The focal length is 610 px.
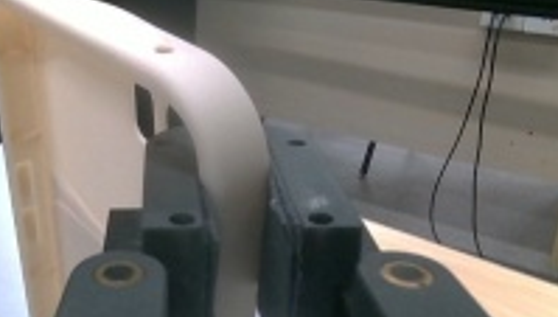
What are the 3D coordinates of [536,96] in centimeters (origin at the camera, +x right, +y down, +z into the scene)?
(55.1, -13.6, 144.0)

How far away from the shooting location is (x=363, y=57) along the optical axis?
160.3cm

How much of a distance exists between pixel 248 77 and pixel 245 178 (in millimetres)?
1739

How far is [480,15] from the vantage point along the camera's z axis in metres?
1.420

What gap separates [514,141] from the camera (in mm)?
1502

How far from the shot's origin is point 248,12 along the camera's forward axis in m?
1.722

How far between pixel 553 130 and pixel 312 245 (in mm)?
1500

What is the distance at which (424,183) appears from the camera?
1.923m

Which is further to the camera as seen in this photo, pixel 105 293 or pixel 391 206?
pixel 391 206

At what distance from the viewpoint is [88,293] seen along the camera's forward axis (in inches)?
2.49

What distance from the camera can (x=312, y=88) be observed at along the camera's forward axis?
171.8 cm

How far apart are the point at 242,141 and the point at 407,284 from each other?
0.106ft

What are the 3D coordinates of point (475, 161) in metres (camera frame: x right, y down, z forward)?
(0.457, 0.005, 1.557)

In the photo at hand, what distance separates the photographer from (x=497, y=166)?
1547mm

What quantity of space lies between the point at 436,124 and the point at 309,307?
5.069 feet

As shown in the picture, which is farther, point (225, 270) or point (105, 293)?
point (225, 270)
